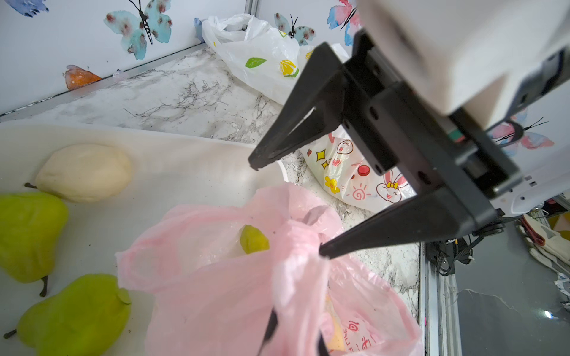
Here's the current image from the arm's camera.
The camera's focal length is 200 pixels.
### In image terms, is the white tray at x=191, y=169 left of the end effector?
Yes.

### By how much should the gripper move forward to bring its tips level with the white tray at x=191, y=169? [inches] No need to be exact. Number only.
10

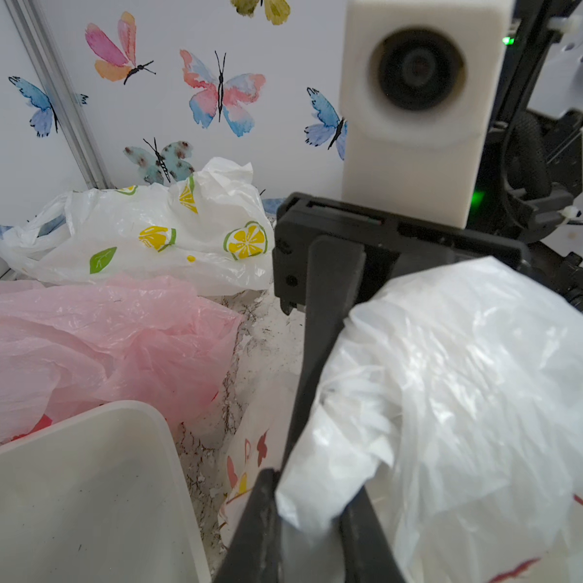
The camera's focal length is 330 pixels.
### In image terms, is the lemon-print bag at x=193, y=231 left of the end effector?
Yes.

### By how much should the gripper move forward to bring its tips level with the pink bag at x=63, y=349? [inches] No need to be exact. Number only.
7

